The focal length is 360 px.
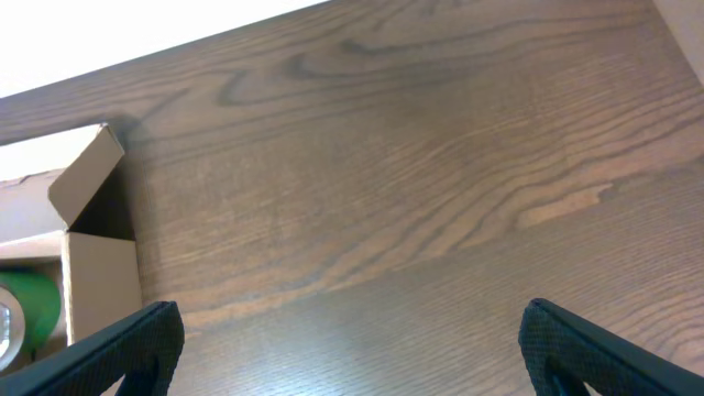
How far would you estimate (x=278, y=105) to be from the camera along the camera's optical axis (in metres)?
0.44

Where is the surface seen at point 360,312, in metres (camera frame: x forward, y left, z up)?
(0.382, -0.012, -0.125)

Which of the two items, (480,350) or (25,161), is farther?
(25,161)

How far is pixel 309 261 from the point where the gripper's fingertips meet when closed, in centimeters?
30.6

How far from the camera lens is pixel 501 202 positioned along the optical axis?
1.322ft

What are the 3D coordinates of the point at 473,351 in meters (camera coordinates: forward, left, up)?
(0.371, -0.130, -0.162)

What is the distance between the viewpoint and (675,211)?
0.40 metres

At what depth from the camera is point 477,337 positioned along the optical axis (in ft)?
1.23

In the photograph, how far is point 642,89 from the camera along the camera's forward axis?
0.43m

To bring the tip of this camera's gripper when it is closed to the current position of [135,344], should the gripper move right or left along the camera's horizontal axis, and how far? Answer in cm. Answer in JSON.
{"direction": "left", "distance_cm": 4.6}

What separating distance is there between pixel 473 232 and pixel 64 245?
1.296ft

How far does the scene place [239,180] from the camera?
0.42m

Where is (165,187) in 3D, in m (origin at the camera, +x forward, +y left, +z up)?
(0.419, 0.216, 0.011)

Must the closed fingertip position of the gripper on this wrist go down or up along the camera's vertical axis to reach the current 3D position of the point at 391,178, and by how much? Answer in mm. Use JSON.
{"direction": "up", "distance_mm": 55}

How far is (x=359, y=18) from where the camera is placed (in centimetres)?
45.9

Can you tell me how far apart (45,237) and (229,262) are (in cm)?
16.5

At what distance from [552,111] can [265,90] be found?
0.35m

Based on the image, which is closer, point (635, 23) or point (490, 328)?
point (490, 328)

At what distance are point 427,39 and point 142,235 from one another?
16.46 inches

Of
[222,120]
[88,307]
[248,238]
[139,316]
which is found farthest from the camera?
[222,120]

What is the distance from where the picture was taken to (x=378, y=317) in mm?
381

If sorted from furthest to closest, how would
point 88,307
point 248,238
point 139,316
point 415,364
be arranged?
point 248,238 → point 415,364 → point 88,307 → point 139,316

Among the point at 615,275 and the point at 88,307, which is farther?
the point at 615,275

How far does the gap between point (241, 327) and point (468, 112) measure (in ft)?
1.17

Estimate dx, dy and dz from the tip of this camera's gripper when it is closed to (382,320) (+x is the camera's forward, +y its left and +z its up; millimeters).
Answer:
(285, -36, -97)

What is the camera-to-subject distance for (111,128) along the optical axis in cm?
43.7

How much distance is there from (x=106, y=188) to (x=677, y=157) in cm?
67.0
